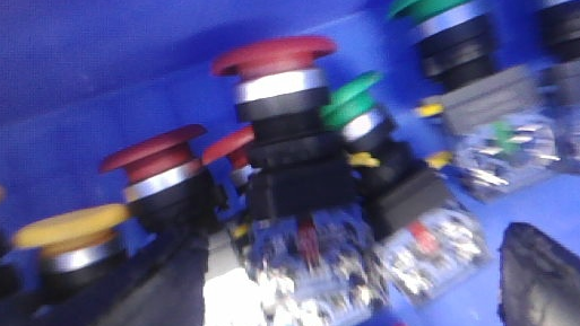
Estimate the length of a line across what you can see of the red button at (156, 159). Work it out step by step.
Actual size ~ 1.2 cm
Opposite edges: (148, 139), (161, 172)
Apparent size = sqrt((161 - 148)**2 + (172 - 139)**2) = 35 px
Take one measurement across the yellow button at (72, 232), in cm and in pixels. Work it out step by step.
Actual size ~ 1.1 cm
Opposite edges: (68, 214), (77, 249)
Apparent size = sqrt((77 - 68)**2 + (249 - 214)**2) = 36 px
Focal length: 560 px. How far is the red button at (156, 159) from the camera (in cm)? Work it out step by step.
Distance = focal length * actual size / apparent size = 560 * 1.2 / 35 = 19.2 cm
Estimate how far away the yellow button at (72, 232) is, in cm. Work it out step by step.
Distance = focal length * actual size / apparent size = 560 * 1.1 / 36 = 17.1 cm
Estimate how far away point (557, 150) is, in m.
0.181
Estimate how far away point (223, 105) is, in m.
0.203
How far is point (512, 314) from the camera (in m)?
0.105
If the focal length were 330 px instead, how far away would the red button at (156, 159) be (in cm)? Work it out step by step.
Distance = focal length * actual size / apparent size = 330 * 1.2 / 35 = 11.3 cm
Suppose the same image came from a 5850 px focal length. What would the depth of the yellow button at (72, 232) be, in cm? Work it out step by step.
Distance = focal length * actual size / apparent size = 5850 * 1.1 / 36 = 178.8 cm
